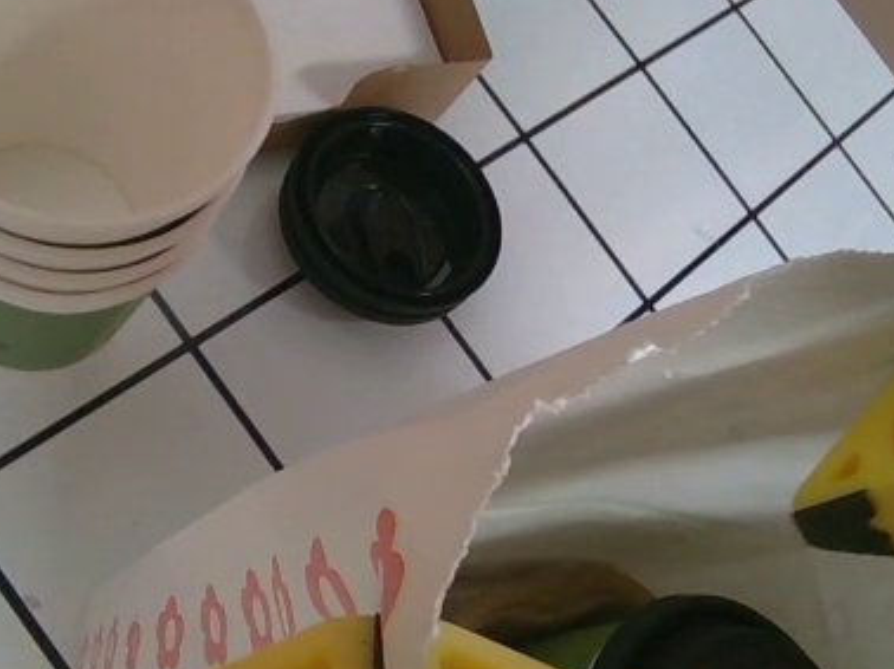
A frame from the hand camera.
Would the black lid @ (x=386, y=204) make it through a 7 inches-wide passage? -> yes
Please report the distance between the lens and the black lid @ (x=386, y=204). In inches, please. -> That's 15.2 inches.
Using depth, how far is the cardboard tray @ (x=422, y=86) from the black lid @ (x=386, y=204)? In inches, please. -> About 2.0 inches.
